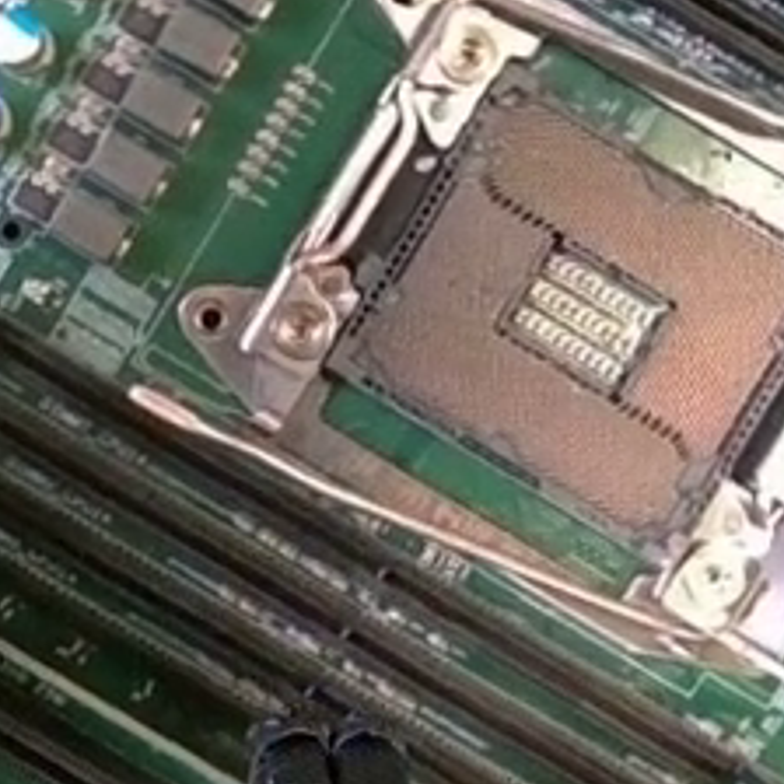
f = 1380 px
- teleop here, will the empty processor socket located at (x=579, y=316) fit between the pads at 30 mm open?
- No.
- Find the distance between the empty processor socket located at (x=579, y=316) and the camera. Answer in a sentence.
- The empty processor socket located at (x=579, y=316) has a depth from the camera of 202 mm.
